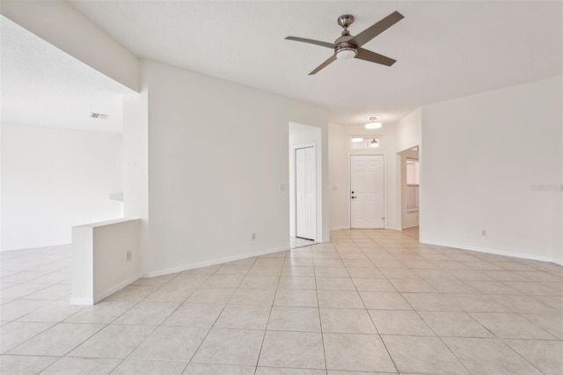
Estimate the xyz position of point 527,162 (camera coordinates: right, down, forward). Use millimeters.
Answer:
(4118, -420, 4129)

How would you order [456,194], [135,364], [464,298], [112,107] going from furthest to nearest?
[456,194] → [112,107] → [464,298] → [135,364]

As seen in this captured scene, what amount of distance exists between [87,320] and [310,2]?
3492mm

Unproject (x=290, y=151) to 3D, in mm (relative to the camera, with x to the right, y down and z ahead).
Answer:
(222, -856, 5926)

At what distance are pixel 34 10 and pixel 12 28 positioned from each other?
0.23 meters

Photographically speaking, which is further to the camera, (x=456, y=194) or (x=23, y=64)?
(x=456, y=194)

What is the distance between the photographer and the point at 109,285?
9.04 feet

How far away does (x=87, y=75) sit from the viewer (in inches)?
109

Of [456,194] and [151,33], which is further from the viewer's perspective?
[456,194]

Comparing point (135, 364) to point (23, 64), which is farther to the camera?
point (23, 64)

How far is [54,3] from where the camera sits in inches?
83.8

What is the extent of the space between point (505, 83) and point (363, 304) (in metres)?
4.39

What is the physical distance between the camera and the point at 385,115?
6000mm

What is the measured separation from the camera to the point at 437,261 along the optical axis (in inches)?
155

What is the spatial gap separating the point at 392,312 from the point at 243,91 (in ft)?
12.1

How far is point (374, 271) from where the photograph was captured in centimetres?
349

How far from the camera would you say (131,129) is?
3340 millimetres

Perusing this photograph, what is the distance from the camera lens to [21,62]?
2.46 meters

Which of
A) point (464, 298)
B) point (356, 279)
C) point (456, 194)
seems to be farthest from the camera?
point (456, 194)

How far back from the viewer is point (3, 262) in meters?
3.98

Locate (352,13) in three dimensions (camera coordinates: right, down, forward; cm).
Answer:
(66, -163, 231)

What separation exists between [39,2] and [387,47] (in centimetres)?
337

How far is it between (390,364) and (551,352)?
1212 millimetres
